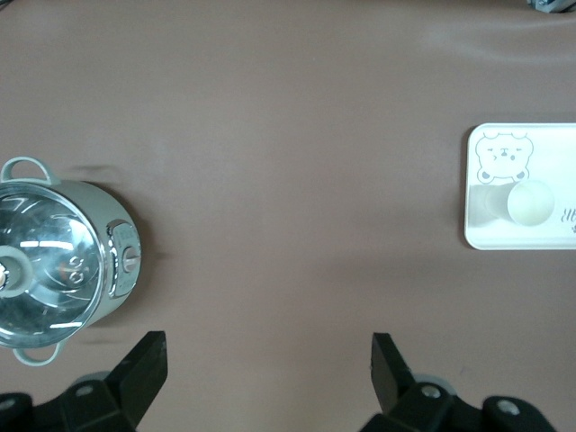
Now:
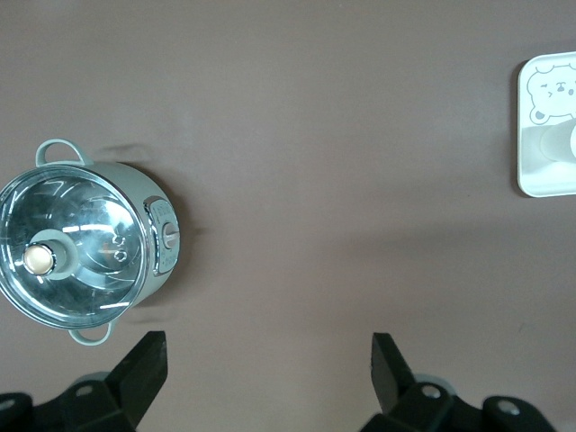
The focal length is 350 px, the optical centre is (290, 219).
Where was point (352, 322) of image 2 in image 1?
[303, 356]
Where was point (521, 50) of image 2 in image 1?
[471, 117]
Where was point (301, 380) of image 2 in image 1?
[249, 411]
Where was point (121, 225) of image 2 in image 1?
[82, 244]
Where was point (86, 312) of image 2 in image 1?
[35, 331]
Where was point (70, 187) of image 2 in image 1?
[32, 204]
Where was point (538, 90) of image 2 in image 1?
[485, 153]
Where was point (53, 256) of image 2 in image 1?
[6, 273]
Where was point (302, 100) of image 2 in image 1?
[272, 140]
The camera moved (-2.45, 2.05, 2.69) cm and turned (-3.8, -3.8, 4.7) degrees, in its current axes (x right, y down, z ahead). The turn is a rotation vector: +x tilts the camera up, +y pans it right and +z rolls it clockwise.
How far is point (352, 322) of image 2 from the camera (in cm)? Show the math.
Same point in image 1: (303, 356)
Lens distortion: small
Without the rotation = (303, 356) rotated by (3.8, 3.8, -4.7) degrees = (336, 328)
Disparity in x = 336 − 352 = -16 px
Pixels from centre = 336 − 290 = 46 px
Depth = (focal length × move right − pixels from centre × move ahead) ÷ disparity = (350 × (-2.45) − 46 × 2.69) ÷ (-16) = (-857.5 − 123.74) ÷ (-16) = -981.24 ÷ (-16) = 61.3 cm
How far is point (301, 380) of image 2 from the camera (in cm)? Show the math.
Same point in image 1: (249, 411)
Lens distortion: small
Without the rotation = (249, 411) rotated by (3.8, 3.8, -4.7) degrees = (288, 383)
Disparity in x = 288 − 301 = -13 px
Pixels from centre = 288 − 290 = -2 px
Depth = (focal length × move right − pixels from centre × move ahead) ÷ disparity = (350 × (-2.45) − (-2) × 2.69) ÷ (-13) = (-857.5 − (-5.38)) ÷ (-13) = -852.12 ÷ (-13) = 65.5 cm
